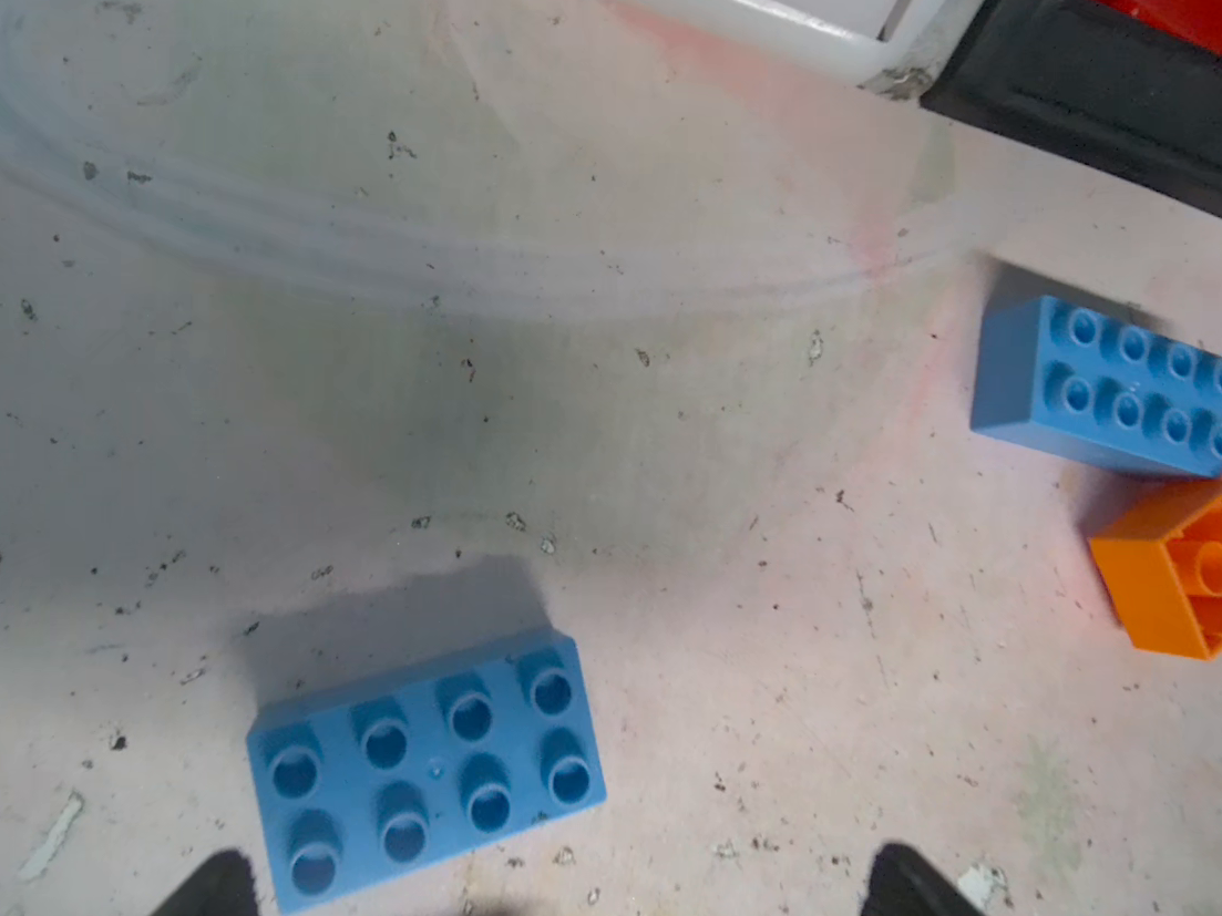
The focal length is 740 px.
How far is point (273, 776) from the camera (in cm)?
13.1
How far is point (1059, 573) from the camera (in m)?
0.20
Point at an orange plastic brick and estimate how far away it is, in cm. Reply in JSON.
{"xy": [1205, 554], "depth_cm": 19.5}
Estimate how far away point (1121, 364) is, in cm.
18.9
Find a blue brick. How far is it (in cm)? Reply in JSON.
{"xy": [408, 767], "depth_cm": 13.6}
